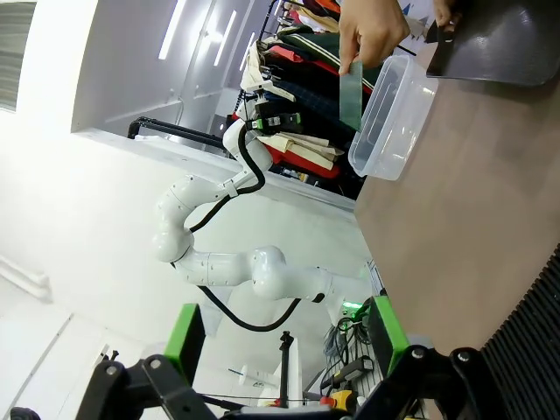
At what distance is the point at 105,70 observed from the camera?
1.960 m

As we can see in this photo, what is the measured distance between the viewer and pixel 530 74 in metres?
0.308

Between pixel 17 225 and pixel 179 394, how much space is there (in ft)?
10.361

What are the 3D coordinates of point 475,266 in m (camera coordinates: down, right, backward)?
(0.071, 0.288, -0.402)

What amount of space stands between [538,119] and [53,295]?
3541mm

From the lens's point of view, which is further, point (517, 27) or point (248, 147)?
point (248, 147)

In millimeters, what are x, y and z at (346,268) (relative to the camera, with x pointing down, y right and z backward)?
(353, 472, -2203)

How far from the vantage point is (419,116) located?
2.230 ft

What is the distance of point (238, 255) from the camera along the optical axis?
0.985 metres

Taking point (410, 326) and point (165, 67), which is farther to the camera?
point (165, 67)

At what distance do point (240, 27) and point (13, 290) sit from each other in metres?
5.793

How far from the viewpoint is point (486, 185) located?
1.401ft

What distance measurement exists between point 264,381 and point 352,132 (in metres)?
1.535

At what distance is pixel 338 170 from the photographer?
212.1cm

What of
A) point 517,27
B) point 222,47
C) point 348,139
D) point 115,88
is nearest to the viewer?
point 517,27

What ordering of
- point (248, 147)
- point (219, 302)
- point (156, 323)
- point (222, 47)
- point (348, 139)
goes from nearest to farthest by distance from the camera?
point (248, 147) < point (219, 302) < point (348, 139) < point (156, 323) < point (222, 47)

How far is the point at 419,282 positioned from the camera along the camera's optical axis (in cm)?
53.8

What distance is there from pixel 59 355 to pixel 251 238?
2.093m

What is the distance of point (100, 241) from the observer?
2220mm

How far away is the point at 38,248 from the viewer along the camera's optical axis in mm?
2277

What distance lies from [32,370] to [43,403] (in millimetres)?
335

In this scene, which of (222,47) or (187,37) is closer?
(187,37)

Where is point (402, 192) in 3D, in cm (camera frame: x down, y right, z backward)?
(-6.4, 29.5, -72.2)
